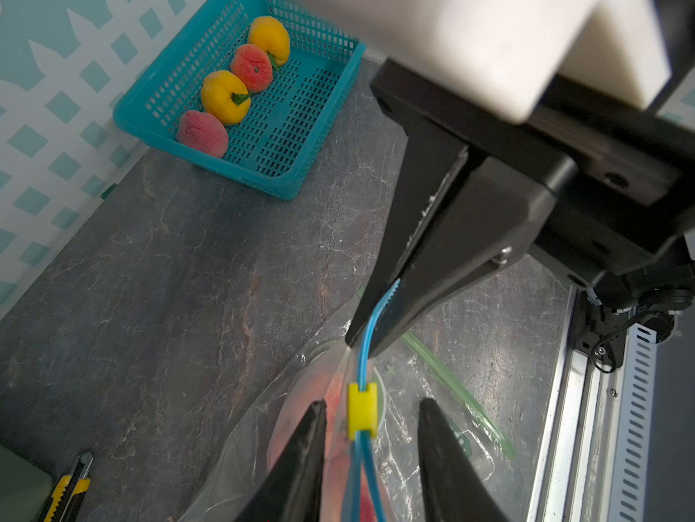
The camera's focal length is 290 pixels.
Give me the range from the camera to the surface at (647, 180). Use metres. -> 0.073 metres
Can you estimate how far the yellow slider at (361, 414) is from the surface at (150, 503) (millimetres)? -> 409 millimetres
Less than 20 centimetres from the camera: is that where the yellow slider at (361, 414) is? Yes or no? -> yes
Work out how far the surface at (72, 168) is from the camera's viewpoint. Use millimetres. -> 470 millimetres
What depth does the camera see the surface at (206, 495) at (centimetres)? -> 35.5 centimetres
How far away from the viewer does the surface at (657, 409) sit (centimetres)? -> 35.7 centimetres
